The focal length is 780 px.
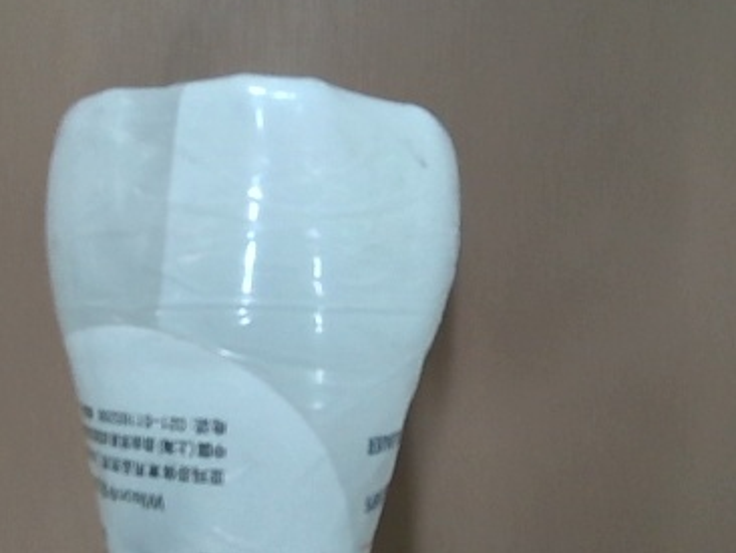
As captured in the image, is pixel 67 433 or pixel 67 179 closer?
pixel 67 179

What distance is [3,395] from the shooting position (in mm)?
193

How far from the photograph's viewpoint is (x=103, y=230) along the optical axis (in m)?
0.108

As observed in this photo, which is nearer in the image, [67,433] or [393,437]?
[393,437]

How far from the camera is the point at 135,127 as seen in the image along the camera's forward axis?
109 millimetres

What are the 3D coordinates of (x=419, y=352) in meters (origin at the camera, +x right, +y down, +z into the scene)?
(0.007, 0.011, 0.116)

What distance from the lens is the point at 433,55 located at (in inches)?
7.40

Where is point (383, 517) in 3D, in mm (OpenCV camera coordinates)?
(4, 62, 198)

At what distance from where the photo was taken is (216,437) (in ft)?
0.337

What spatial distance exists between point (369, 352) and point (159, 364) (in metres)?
0.029

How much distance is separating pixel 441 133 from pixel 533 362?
9.3 centimetres

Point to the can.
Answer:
(256,320)

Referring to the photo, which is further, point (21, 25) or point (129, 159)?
point (21, 25)

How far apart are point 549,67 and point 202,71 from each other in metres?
0.083

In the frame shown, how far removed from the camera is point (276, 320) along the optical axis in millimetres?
105

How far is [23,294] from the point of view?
19.1 centimetres

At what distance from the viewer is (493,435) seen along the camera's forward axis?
197mm

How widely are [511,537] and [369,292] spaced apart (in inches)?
4.59
